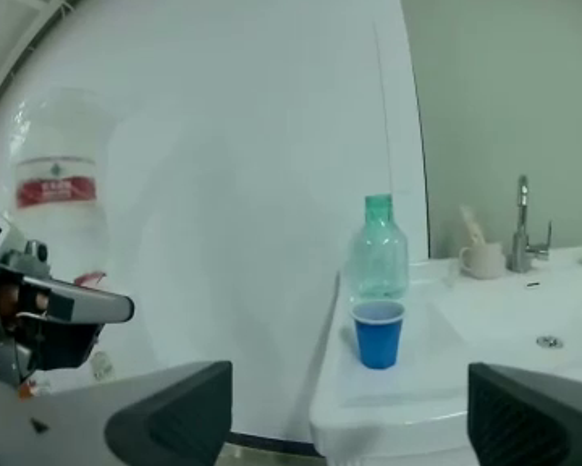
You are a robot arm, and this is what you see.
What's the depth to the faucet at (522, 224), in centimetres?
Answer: around 46.4 centimetres
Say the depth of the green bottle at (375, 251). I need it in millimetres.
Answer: around 522 millimetres
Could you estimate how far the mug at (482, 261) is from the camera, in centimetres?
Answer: around 48.2 centimetres
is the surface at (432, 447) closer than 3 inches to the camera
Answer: no
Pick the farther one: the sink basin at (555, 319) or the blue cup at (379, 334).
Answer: the sink basin
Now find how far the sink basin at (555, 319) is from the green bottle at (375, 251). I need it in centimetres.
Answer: around 54.0 centimetres
